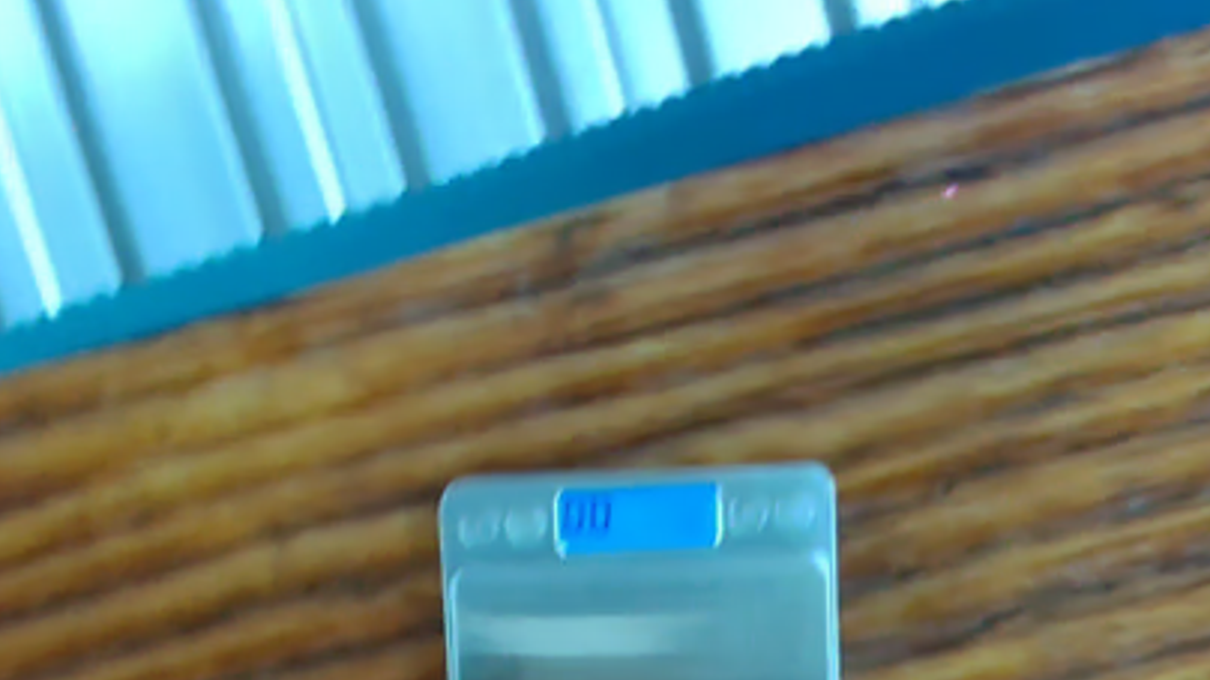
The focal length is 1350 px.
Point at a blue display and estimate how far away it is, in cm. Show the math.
Pixel: (642, 516)
Edge pixels: (555, 523), (717, 516)
Size in the image = √((717 - 555)² + (523 - 516)²) = 162 px
Real size ≈ 4.3 cm
Distance from the camera = focal length × real size / size in the image = 1350 × 4.3 / 162 = 35.8 cm
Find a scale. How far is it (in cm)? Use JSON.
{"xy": [636, 579], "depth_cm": 36.1}
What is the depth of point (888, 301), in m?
0.368
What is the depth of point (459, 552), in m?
0.361
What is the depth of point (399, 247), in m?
0.363
